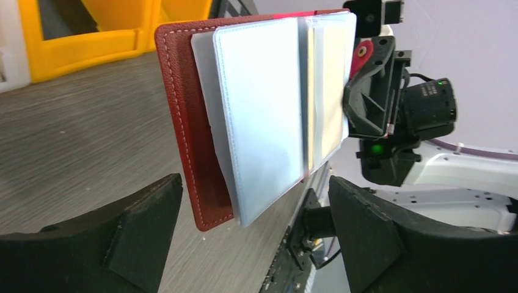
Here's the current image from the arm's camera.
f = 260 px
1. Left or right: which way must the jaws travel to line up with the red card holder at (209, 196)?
left
